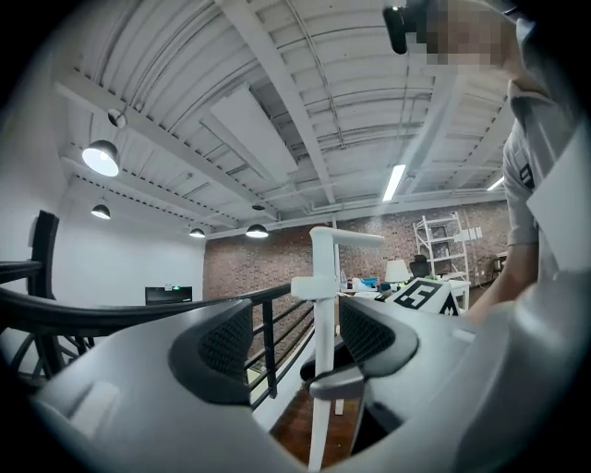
Question: Find the distance between the spot at (211,198) and the camera. Tell me briefly.
Answer: The spot at (211,198) sits about 11.7 ft away.

Question: Determine whether the spot at (378,220) is positioned at a distance of less than 8 ft from the camera. Answer yes or no.
Answer: no

Question: Depth-wise, which is further back, the spot at (361,135) or the spot at (291,226)? Tell me briefly.
Answer: It would be the spot at (291,226).

Question: Along the camera's viewing axis, how much farther is the spot at (241,207) than the spot at (418,270)? Tell me briefly.
Answer: The spot at (241,207) sits 6.9 ft further back.

Question: What is the distance between the camera and the spot at (202,254)? Tell me briefly.
Answer: 18.5 ft or so.

